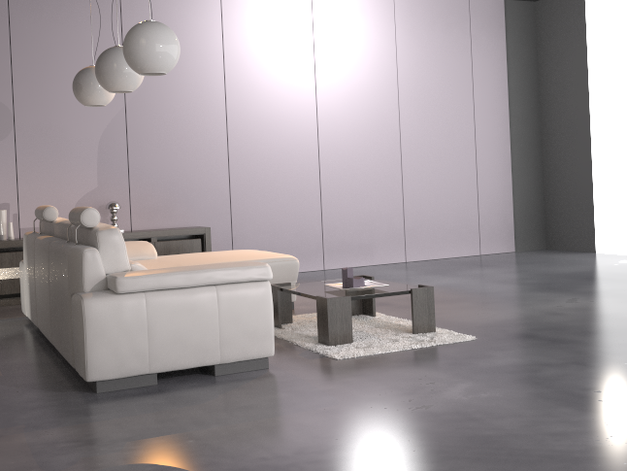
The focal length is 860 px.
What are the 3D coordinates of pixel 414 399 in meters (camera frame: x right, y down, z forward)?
(0.43, 0.69, 3.63)

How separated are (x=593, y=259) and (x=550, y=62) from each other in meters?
2.58

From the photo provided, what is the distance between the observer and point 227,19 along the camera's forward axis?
8.60 metres

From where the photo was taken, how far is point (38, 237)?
5.54 m

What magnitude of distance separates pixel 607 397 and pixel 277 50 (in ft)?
20.1

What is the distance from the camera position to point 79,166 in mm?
8078

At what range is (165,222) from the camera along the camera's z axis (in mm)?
8425

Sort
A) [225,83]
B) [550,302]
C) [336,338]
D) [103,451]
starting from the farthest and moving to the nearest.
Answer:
1. [225,83]
2. [550,302]
3. [336,338]
4. [103,451]

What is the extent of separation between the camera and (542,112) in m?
10.2

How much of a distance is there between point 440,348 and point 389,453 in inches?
70.5

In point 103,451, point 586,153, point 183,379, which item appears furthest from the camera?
point 586,153

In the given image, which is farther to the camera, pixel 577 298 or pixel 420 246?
pixel 420 246

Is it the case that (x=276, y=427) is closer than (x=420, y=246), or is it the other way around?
(x=276, y=427)

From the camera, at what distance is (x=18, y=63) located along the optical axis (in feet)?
25.7

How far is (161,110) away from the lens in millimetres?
8370

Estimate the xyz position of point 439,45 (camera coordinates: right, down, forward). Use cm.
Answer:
(143, -216, 962)

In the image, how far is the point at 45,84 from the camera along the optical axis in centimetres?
793

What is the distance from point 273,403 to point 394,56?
6377 millimetres

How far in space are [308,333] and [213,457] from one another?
2336mm

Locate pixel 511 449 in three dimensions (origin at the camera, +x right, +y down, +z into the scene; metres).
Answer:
(0.67, 0.72, 2.91)

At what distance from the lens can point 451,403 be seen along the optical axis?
3.54 m

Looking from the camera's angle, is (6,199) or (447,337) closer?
(447,337)

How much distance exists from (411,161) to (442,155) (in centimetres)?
42
